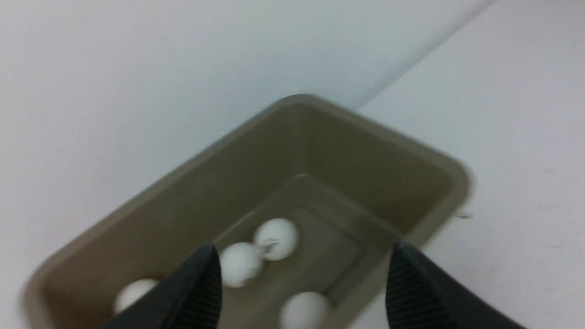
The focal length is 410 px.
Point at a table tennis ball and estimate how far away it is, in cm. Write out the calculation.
Position in the image: (277, 232)
Endpoints: (261, 249), (296, 227)
Size in pixels = √((296 − 261)² + (249 − 227)²) = 41 px
Real size ≈ 4.1 cm
Depth = focal length × real size ÷ size in pixels = 410 × 4.1 ÷ 41 = 41.0 cm
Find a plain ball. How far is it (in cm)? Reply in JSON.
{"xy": [130, 289], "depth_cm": 38.1}
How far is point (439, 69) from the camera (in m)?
0.63
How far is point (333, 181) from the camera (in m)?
0.46
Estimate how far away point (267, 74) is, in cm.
42.9
